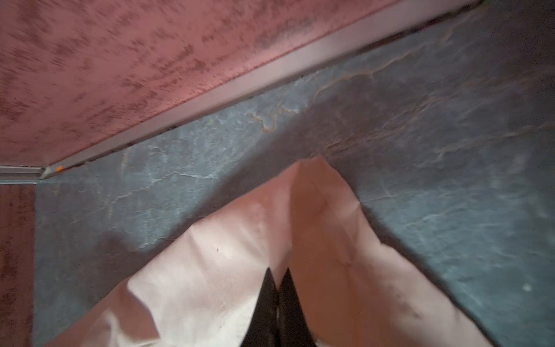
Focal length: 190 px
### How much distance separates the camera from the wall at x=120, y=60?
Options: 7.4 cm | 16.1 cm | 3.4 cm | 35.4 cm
16.1 cm

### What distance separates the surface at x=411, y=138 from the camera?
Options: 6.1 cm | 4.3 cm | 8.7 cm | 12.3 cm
12.3 cm

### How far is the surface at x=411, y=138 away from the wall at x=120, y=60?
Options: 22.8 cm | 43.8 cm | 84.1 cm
22.8 cm

